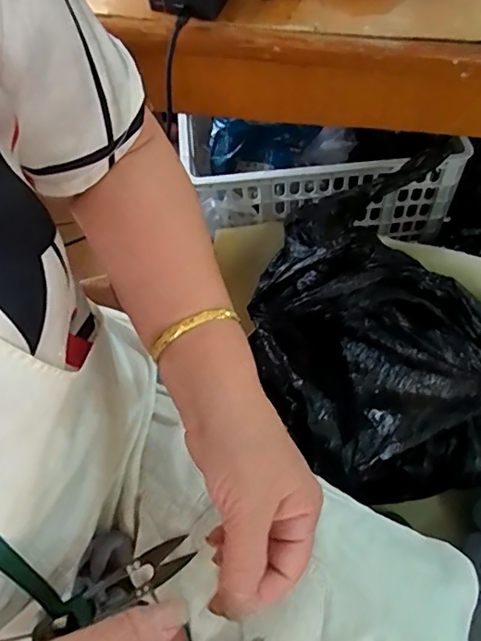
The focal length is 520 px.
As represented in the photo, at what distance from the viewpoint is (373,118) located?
1.803 feet

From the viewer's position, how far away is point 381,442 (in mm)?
621

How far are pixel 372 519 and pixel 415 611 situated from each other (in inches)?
3.14

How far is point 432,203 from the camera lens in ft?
3.00

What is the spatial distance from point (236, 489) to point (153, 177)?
0.20 meters

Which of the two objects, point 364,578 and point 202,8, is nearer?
point 364,578

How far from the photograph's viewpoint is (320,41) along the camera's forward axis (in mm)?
486

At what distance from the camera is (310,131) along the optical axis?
86.2 centimetres

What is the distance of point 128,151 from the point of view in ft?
1.12

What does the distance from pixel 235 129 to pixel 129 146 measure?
558 mm

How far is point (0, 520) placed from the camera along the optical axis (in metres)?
0.27

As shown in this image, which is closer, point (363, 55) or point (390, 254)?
point (363, 55)

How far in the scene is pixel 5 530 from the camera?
269mm

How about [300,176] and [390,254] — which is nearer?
[390,254]

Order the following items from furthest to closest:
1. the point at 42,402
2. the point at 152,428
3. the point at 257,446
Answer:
the point at 152,428 → the point at 257,446 → the point at 42,402

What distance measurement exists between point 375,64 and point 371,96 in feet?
0.13

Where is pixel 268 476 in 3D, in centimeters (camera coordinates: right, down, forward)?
(1.8, 8.5, 29.5)

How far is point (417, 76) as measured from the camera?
0.49 m

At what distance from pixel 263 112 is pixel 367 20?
0.508 feet

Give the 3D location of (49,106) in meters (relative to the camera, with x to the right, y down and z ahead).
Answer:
(-0.093, -0.107, 0.265)

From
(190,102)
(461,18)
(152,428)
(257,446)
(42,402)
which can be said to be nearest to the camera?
(42,402)

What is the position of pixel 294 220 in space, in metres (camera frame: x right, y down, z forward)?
(0.087, -0.157, 0.790)

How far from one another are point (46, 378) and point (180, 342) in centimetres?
8.7
